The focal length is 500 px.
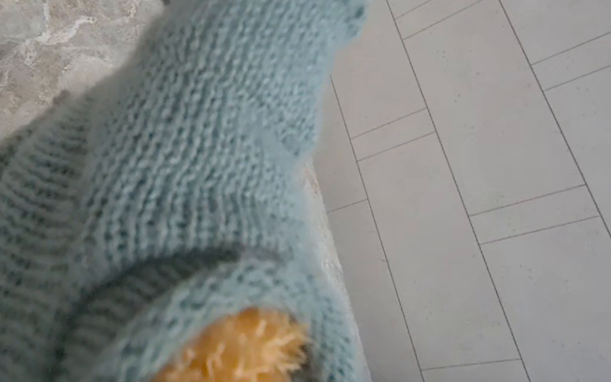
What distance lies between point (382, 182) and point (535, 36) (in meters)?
0.273

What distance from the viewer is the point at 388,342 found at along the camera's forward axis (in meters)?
0.844

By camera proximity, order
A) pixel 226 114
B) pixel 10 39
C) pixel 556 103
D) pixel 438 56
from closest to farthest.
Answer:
pixel 226 114 < pixel 10 39 < pixel 556 103 < pixel 438 56

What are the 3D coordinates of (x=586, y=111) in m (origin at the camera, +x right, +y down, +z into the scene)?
(0.332, -0.099, 0.773)

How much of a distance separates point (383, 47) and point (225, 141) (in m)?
0.848

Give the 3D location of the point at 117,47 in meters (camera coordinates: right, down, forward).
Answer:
(-0.193, -0.138, 0.482)

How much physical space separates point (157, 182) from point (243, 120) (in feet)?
0.060

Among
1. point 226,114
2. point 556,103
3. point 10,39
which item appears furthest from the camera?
point 556,103

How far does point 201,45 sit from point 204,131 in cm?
1.5

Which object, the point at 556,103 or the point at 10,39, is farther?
the point at 556,103

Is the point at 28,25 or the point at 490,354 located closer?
the point at 28,25

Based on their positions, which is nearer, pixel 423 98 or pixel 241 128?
pixel 241 128

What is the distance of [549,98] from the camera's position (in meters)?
0.790

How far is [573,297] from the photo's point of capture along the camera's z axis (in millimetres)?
761

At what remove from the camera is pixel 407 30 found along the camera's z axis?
87.7 centimetres

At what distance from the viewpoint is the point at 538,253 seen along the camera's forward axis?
0.780 meters

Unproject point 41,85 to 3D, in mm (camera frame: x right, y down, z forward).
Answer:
(-221, -82, 378)

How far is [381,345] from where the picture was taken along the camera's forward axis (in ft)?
2.778

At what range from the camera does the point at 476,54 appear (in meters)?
0.831

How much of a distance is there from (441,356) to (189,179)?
790 millimetres

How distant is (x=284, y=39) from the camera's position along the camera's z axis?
89 mm

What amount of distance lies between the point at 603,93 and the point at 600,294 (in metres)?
0.229

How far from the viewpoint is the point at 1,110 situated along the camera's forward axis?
1.095ft
